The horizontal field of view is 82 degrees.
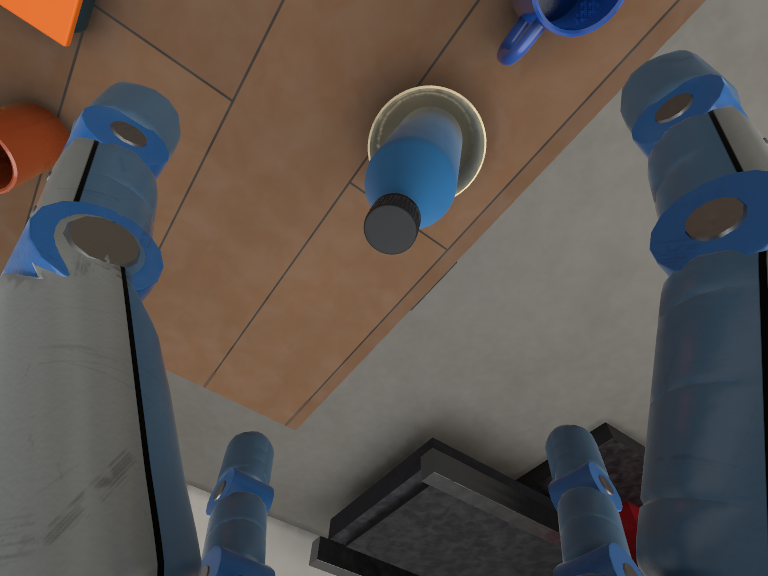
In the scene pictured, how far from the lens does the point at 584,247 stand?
4.542 feet

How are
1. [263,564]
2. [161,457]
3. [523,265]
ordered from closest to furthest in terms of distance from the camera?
[161,457]
[263,564]
[523,265]

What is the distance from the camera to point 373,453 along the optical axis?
197.9 centimetres

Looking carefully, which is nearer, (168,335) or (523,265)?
(168,335)

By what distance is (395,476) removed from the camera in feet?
5.888

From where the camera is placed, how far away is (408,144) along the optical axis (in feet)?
0.948

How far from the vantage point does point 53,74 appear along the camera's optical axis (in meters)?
0.432

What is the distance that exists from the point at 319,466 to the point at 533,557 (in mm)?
1022

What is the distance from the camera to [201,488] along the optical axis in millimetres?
2169

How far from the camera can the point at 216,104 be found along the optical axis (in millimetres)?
442

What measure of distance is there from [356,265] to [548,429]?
1627 mm

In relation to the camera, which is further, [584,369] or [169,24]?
[584,369]

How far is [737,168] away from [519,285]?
1.461 m

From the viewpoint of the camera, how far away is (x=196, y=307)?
22.94 inches

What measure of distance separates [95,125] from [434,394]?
69.29 inches

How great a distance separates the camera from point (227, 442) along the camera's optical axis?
196.7 cm

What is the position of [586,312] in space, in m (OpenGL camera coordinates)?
(0.698, -0.084, -1.521)

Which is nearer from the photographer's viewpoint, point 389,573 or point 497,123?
point 497,123

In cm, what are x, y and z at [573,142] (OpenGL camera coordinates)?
(52.0, 39.9, -121.0)

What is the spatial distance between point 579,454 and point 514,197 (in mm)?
377

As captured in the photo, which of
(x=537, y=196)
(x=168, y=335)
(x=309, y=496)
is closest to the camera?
(x=168, y=335)

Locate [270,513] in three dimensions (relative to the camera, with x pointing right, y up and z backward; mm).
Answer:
(-585, -1162, -2273)

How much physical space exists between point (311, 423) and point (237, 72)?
1661 millimetres
